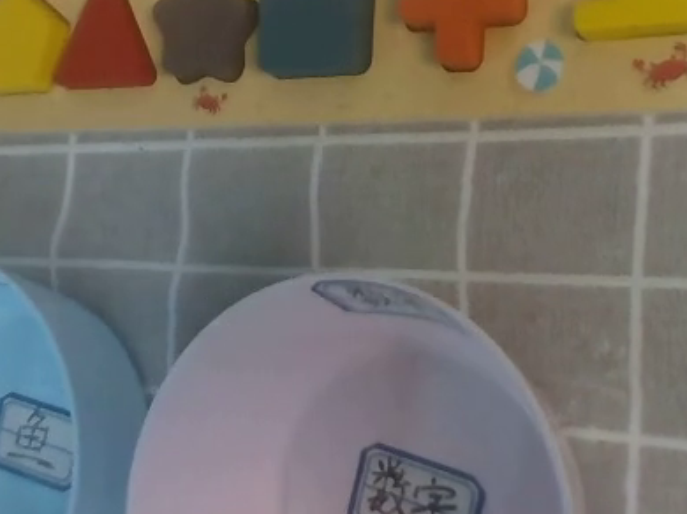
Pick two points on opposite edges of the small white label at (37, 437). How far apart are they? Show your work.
Actual size ≈ 2.4 cm
Endpoints: (24, 475), (49, 406)
Size in the image = √((49 − 24)² + (475 − 406)²) = 73 px
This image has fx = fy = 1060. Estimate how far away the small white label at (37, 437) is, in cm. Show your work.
Distance = focal length × actual size / size in the image = 1060 × 2.4 / 73 = 34.8 cm
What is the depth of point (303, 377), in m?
0.30
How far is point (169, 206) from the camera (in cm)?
33.7
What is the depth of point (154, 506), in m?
0.28
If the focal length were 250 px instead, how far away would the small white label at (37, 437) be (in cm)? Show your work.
Distance = focal length × actual size / size in the image = 250 × 2.4 / 73 = 8.2 cm
